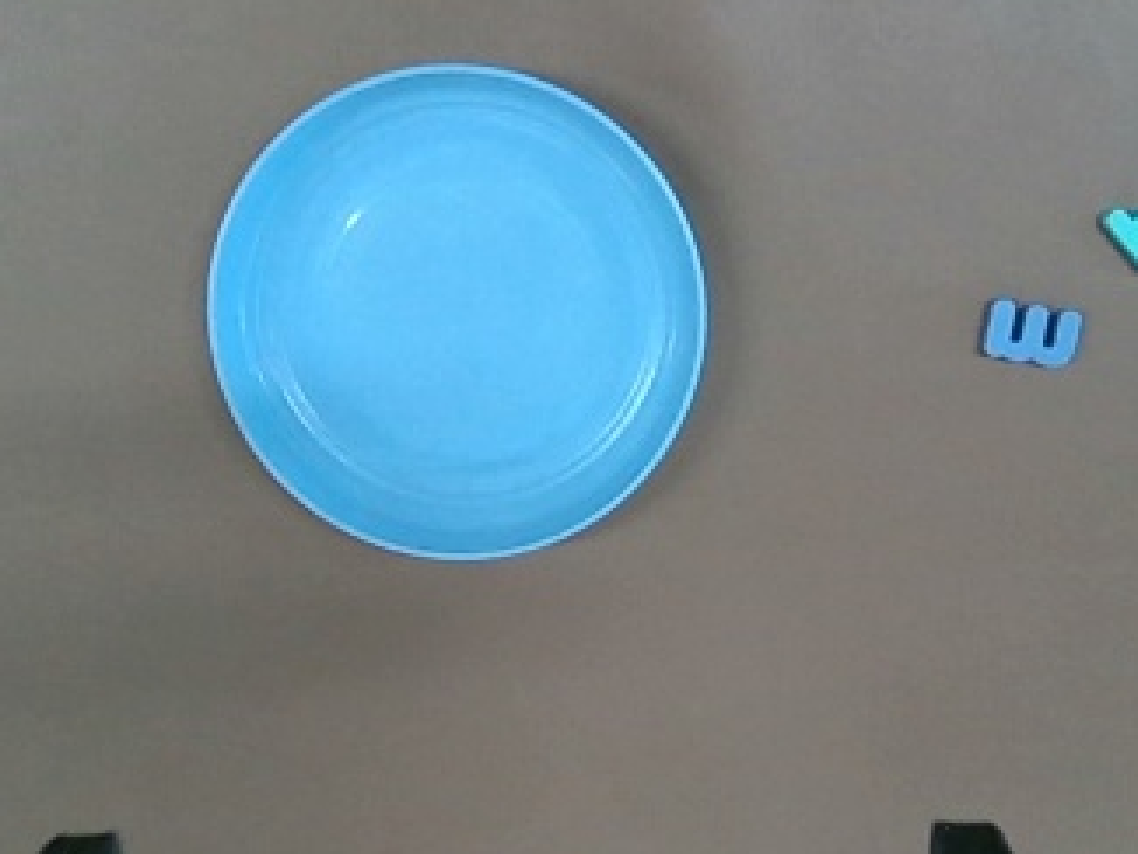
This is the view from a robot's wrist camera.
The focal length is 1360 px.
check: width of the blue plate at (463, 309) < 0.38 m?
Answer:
Yes
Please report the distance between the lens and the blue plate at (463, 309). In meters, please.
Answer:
0.556 m
